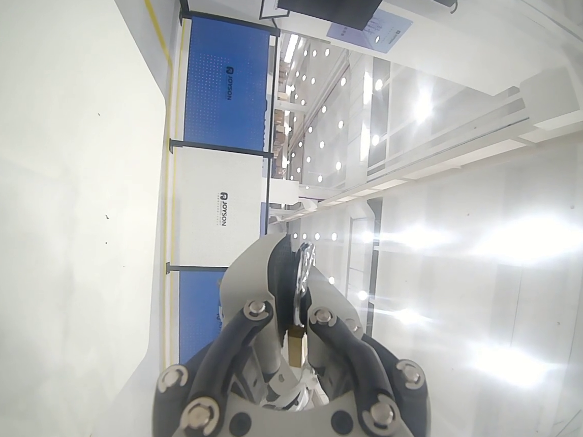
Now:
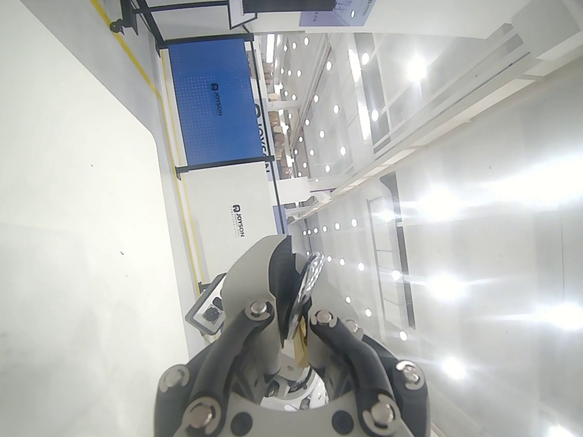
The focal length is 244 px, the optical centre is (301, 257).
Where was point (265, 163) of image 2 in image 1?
[262, 159]
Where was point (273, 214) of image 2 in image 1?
[259, 210]
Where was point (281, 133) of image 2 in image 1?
[283, 133]
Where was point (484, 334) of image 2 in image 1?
[432, 367]
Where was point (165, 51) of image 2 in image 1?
[188, 21]
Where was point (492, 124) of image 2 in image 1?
[479, 175]
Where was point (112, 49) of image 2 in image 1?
[136, 3]
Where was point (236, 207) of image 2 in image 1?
[223, 195]
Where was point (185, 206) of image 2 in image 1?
[170, 180]
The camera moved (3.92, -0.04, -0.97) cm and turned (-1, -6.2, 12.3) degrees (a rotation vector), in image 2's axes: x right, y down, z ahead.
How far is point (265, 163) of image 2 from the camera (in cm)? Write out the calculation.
In image 1: (262, 159)
Lens distortion: small
Without the rotation = (262, 159) rotated by (1, 6.2, -12.3) degrees = (268, 163)
Disparity in x = 268 - 265 = 3 px, too small to triangulate
Depth by eye ~ 291.5 cm
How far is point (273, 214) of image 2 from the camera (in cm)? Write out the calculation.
In image 1: (259, 210)
Lens distortion: small
Without the rotation = (259, 210) rotated by (1, 6.2, -12.3) degrees = (276, 213)
Disparity in x = 276 - 273 = 3 px, too small to triangulate
Depth by eye ~ 299.7 cm
